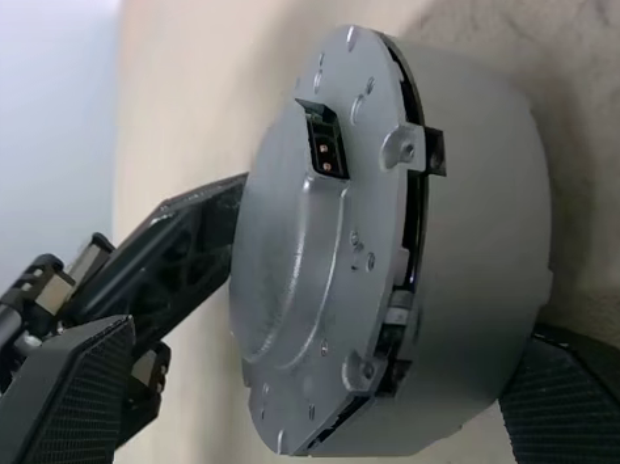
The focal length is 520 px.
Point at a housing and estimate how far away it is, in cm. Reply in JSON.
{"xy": [462, 274], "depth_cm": 7.4}
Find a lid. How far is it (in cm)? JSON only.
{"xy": [311, 287], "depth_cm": 9.2}
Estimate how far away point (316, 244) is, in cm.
9.1
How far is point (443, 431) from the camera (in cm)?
9.0
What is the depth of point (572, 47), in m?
0.09
